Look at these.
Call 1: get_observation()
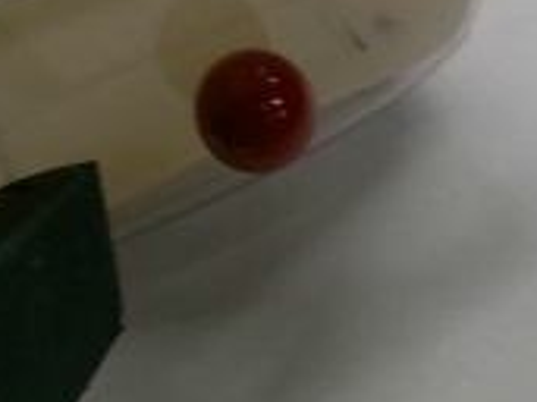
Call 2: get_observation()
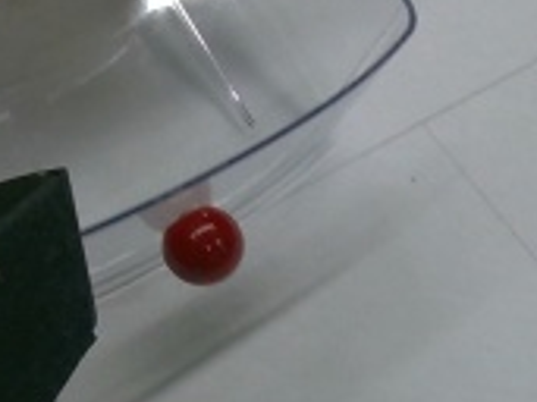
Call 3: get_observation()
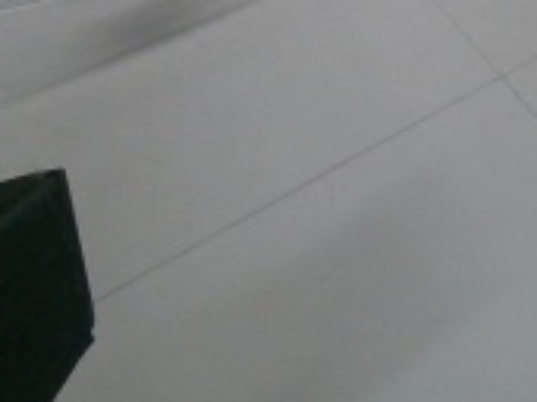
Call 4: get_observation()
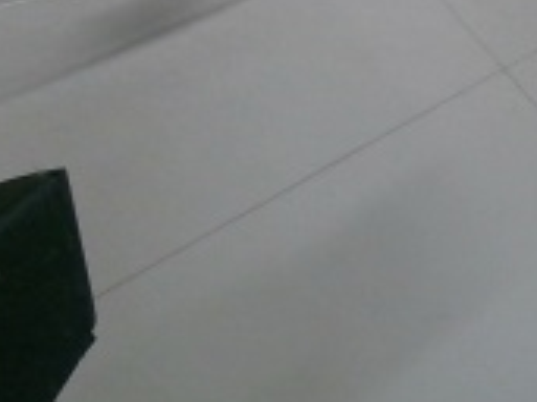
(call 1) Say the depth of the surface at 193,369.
about 13.9 cm
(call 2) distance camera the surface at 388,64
about 22.0 cm
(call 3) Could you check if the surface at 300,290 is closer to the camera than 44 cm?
yes
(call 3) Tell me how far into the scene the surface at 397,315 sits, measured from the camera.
about 17.9 cm
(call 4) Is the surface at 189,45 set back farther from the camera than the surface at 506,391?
yes
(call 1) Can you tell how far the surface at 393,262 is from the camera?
about 14.7 cm
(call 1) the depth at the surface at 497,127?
about 16.3 cm
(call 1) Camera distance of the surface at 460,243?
about 14.8 cm
